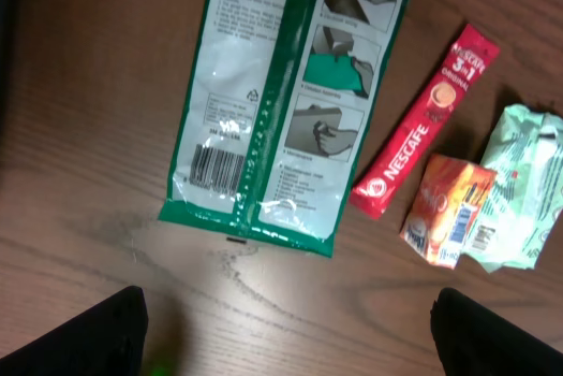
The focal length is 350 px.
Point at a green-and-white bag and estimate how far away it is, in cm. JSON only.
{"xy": [279, 107], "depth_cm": 24.6}
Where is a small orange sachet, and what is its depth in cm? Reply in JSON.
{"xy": [446, 208], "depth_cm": 23.5}
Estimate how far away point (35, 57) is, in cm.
24.4
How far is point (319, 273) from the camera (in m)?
0.296
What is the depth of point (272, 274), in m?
0.294
